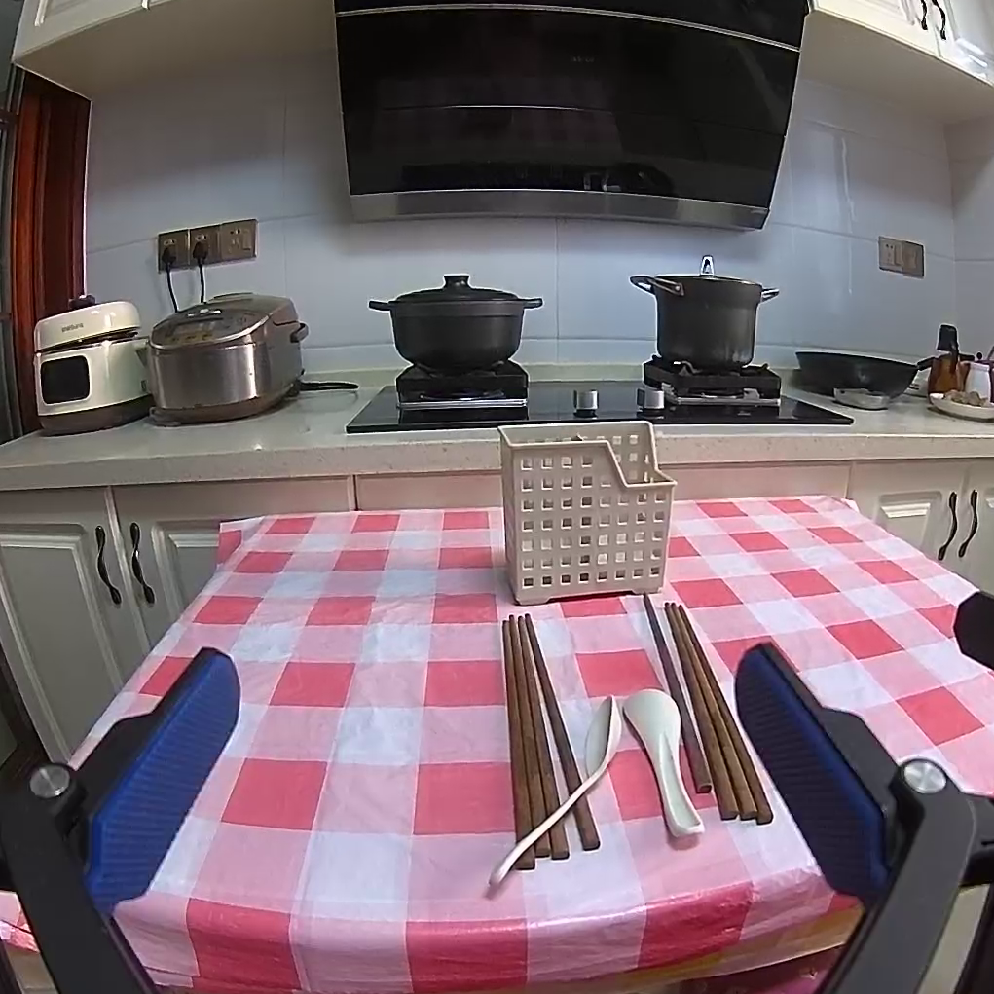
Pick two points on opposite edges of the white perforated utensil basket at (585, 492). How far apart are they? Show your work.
True span: about 14.9 cm
Edge pixels: (504, 516), (671, 508)
Apparent span = sqrt((671 - 504)^2 + (516 - 508)^2) = 167 px
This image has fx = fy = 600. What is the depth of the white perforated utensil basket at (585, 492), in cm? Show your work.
Distance from the camera = focal length * true span / apparent span = 600 * 14.9 / 167 = 53.5 cm
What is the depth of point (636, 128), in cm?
101.2
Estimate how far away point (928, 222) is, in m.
1.24
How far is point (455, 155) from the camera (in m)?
1.05
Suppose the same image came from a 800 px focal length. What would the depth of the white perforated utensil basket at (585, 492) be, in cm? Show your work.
Distance from the camera = focal length * true span / apparent span = 800 * 14.9 / 167 = 71.4 cm
